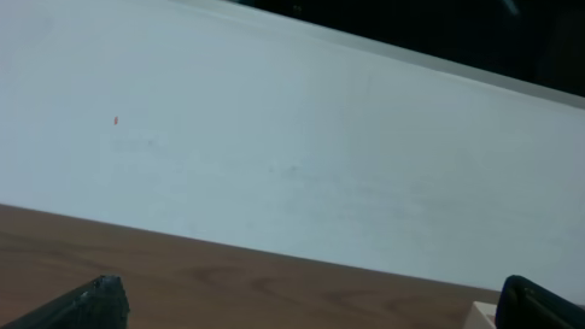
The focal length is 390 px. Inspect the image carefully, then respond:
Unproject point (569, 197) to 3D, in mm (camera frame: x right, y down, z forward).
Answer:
(488, 57, 667)

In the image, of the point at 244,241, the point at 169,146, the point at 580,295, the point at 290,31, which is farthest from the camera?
the point at 580,295

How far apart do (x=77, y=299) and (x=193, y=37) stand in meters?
0.536

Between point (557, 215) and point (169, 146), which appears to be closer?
point (169, 146)

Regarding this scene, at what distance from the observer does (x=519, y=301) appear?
0.288 ft

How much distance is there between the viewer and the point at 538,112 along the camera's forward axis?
620 millimetres

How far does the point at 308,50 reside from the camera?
1.889 ft

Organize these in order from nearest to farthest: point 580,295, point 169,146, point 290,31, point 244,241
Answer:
point 290,31
point 169,146
point 244,241
point 580,295

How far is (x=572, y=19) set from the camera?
2.088 feet

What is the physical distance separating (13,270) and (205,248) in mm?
248

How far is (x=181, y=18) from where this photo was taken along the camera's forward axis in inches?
21.92

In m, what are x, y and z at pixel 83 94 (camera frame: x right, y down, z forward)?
(-0.304, -0.102, 0.578)

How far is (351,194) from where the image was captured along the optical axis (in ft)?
2.107

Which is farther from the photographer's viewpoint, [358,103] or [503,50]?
[503,50]

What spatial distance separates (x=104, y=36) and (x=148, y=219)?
0.284 m

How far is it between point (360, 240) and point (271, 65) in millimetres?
324

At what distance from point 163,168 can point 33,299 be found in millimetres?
242

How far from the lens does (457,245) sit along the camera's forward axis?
0.681m

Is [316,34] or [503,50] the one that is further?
[503,50]

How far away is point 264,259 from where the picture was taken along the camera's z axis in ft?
2.091

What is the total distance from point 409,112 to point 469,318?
0.308 meters

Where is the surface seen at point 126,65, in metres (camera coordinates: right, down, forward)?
(-0.240, -0.143, 0.570)

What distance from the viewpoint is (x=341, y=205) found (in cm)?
64.7
